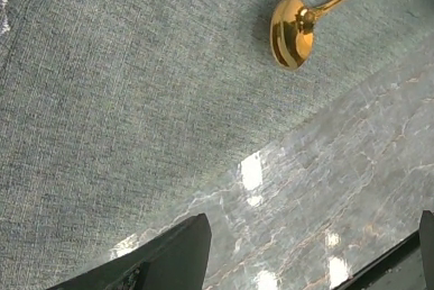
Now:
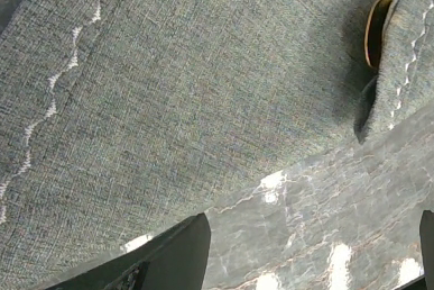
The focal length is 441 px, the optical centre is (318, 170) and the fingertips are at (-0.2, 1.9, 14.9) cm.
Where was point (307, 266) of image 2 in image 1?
[261, 266]
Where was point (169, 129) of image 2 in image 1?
[88, 165]
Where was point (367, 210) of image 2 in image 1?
[311, 203]
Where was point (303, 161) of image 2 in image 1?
[232, 169]
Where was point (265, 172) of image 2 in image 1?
[192, 188]
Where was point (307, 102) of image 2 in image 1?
[224, 114]
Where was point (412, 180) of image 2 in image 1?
[352, 166]
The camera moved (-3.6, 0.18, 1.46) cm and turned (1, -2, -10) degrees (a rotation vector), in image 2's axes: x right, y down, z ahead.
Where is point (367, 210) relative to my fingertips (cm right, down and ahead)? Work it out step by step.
In image 1: (311, 203)
Lens distortion: small
Without the rotation = (311, 203) rotated by (-1, 2, 10) degrees = (320, 210)
Disparity in x = 320 - 367 = -47 px
Pixels from centre = 320 - 318 = 2 px
Depth = (focal length * move right - pixels from centre * move ahead) / disparity = (441 * (-3.6) - 2 * 1.46) / (-47) = (-1587.6 - 2.92) / (-47) = -1590.52 / (-47) = 33.8 cm
Right of the camera = (x - centre x) * depth / focal length = (367 - 318) * 33.8 / 441 = 3.8 cm
Down from the camera = (y - centre y) * depth / focal length = (210 - 170) * 33.8 / 441 = 3.1 cm
Offset = (right, down, depth) - fingertips = (3.8, 3.1, 33.8) - (-0.2, 1.9, 14.9) = (4.0, 1.2, 18.9) cm
Between the fingers? no
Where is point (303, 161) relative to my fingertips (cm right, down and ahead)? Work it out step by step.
In image 1: (232, 169)
Lens distortion: small
Without the rotation = (232, 169) rotated by (-1, 2, 10) degrees = (249, 163)
Disparity in x = 249 - 303 = -54 px
Pixels from centre = 249 - 318 = -69 px
Depth = (focal length * move right - pixels from centre * move ahead) / disparity = (441 * (-3.6) - (-69) * 1.46) / (-54) = (-1587.6 - (-100.74)) / (-54) = -1486.86 / (-54) = 27.5 cm
Right of the camera = (x - centre x) * depth / focal length = (303 - 318) * 27.5 / 441 = -0.9 cm
Down from the camera = (y - centre y) * depth / focal length = (161 - 170) * 27.5 / 441 = -0.6 cm
Offset = (right, down, depth) - fingertips = (-0.9, -0.6, 27.5) - (-0.2, 1.9, 14.9) = (-0.7, -2.5, 12.6) cm
Between the fingers? no
